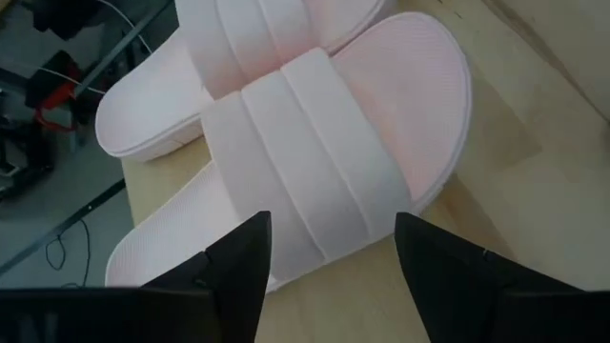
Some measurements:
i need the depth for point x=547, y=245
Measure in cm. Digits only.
24.4
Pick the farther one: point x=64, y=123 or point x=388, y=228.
point x=64, y=123
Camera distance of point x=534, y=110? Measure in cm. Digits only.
26.9
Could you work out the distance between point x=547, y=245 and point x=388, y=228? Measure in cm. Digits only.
19.3
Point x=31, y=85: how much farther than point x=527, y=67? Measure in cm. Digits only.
181.7
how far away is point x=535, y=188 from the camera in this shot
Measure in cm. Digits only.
25.6
